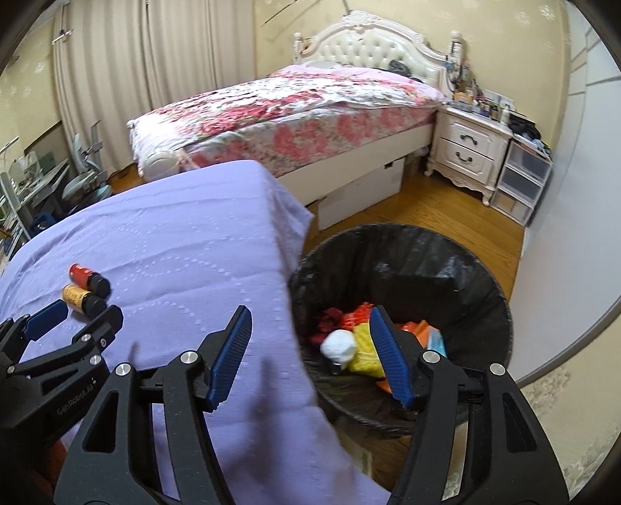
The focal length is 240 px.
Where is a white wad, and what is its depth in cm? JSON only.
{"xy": [340, 345], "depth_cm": 26.6}
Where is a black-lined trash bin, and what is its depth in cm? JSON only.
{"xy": [486, 280], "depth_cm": 25.2}
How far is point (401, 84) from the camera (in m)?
1.100
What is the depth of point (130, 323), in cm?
14.4
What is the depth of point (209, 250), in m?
0.196
